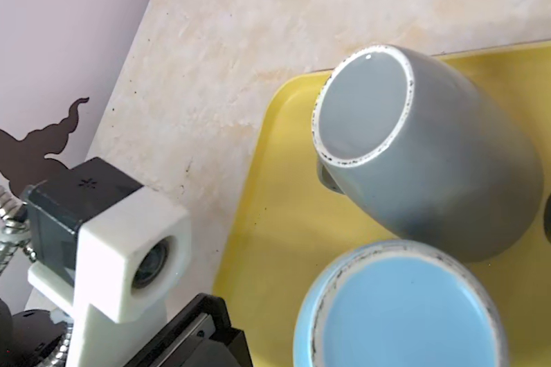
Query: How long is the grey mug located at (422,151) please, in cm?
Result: 11.5 cm
